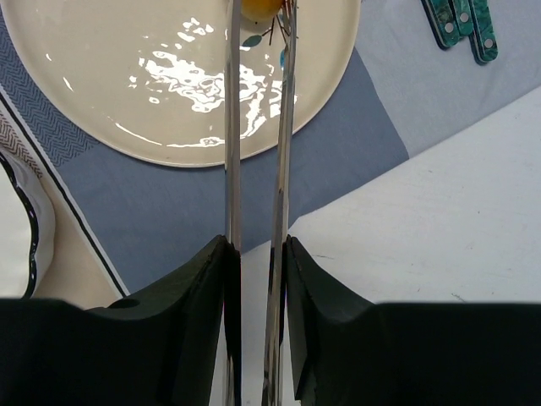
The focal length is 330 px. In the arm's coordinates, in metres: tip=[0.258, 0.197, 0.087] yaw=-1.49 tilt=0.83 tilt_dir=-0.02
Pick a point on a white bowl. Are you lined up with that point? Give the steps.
White bowl: pixel (32, 253)
Where the gripper would land if lowered vertically: (249, 225)
Gap right in the picture ≈ -0.115 m
Gap up in the picture ≈ -0.010 m
Picture right, in the arm's axes = (cos(yaw), sin(yaw)) = (cos(-1.49), sin(-1.49)) = (0.081, -0.997)
Picture up, in the arm's axes = (-sin(yaw), cos(yaw)) = (0.997, 0.081)
Move = gap right * picture right + gap up * picture up = -0.115 * (0.081, -0.997) + (-0.010) * (0.997, 0.081) = (-0.019, 0.114) m
Target = tip + move = (0.258, 0.197) + (-0.019, 0.114) = (0.239, 0.311) m
Length of the move = sqrt((-0.019)^2 + 0.114^2) = 0.116 m
Lined up (within 0.02 m)? 0.116 >= 0.02, so no
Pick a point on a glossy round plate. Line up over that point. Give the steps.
Glossy round plate: pixel (132, 69)
Where the gripper would land if lowered vertically: (249, 225)
Gap right in the picture ≈ -0.072 m
Gap up in the picture ≈ 0.096 m
Picture right, in the arm's axes = (cos(yaw), sin(yaw)) = (cos(-1.49), sin(-1.49)) = (0.081, -0.997)
Picture up, in the arm's axes = (-sin(yaw), cos(yaw)) = (0.997, 0.081)
Move = gap right * picture right + gap up * picture up = -0.072 * (0.081, -0.997) + 0.096 * (0.997, 0.081) = (0.090, 0.080) m
Target = tip + move = (0.258, 0.197) + (0.090, 0.080) = (0.348, 0.277) m
Length of the move = sqrt(0.090^2 + 0.080^2) = 0.120 m
Lined up already (within 0.02 m)? 0.120 >= 0.02, so no
